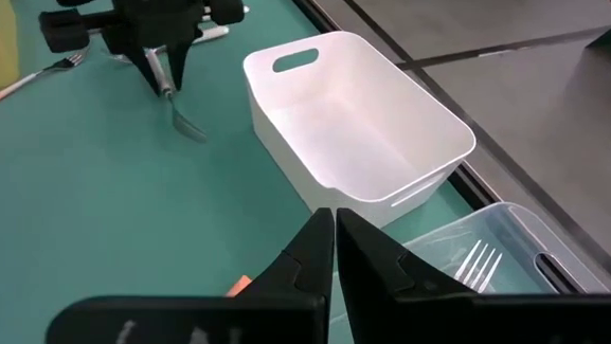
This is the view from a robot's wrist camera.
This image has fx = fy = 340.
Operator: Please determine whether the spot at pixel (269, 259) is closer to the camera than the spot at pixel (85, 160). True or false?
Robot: true
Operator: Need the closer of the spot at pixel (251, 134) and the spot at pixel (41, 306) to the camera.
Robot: spot at pixel (41, 306)
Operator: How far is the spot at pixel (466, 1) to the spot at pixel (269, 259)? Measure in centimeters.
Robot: 292.6
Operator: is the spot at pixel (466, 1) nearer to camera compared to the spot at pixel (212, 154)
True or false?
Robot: false
